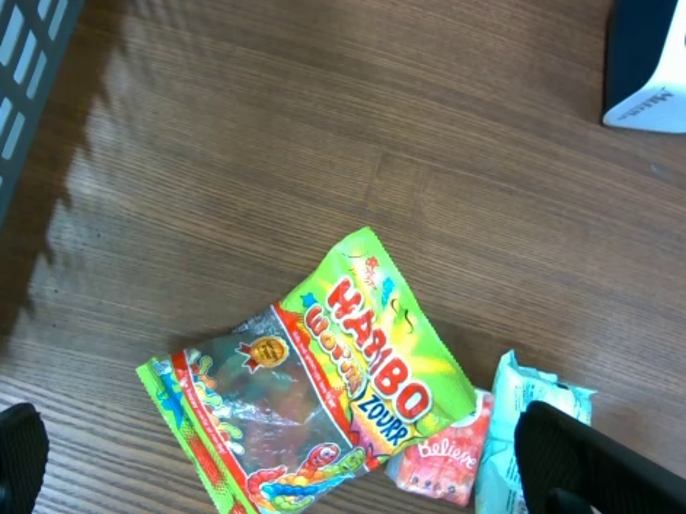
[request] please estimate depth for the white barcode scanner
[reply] about 12.1 inches
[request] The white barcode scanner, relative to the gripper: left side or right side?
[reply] right
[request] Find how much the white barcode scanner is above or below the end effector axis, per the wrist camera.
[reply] up 1.6 inches
